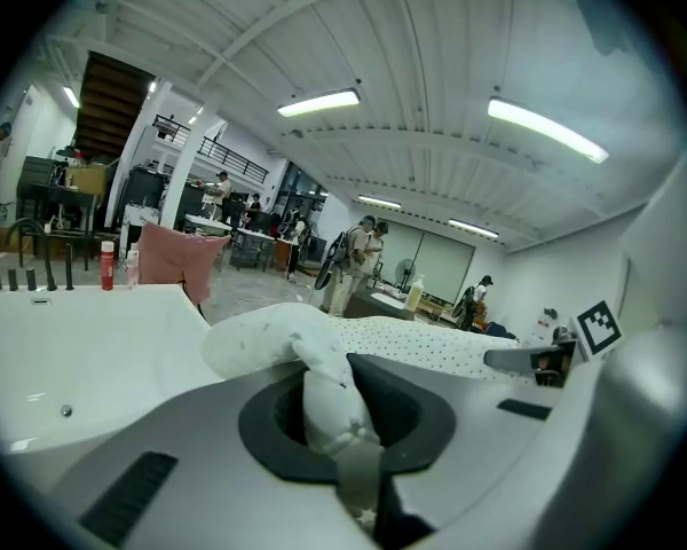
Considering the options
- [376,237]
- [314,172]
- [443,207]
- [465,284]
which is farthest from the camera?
[465,284]

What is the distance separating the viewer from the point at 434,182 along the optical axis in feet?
9.680

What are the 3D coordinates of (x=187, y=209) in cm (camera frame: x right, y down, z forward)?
(-249.5, -105.0, 208.6)

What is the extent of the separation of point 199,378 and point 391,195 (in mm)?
4517

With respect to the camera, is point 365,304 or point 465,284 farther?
point 465,284

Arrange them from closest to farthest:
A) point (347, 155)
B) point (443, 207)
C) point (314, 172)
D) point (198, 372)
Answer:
point (198, 372) < point (347, 155) < point (443, 207) < point (314, 172)

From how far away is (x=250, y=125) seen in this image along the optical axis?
223.7 centimetres

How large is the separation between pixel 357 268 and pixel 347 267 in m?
0.163

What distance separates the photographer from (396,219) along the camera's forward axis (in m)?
5.209

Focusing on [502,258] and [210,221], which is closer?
[210,221]

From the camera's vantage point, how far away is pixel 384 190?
157.28 inches

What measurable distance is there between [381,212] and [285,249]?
129.27 inches

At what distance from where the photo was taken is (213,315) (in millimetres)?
1474

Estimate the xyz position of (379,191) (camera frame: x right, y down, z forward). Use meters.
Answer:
(0.912, -2.092, 4.056)

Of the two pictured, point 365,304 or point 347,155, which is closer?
point 365,304

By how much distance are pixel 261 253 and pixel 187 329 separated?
344.1 cm

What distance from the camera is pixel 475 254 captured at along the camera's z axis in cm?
432.3

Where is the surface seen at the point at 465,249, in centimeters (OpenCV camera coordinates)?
(358.8, -75.1, 445.7)

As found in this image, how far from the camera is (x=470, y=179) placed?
2330 mm

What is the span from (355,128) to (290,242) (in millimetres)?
2634

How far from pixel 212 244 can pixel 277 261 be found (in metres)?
3.139

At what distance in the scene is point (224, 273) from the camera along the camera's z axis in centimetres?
265.4

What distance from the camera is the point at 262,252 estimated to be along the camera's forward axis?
11.968ft
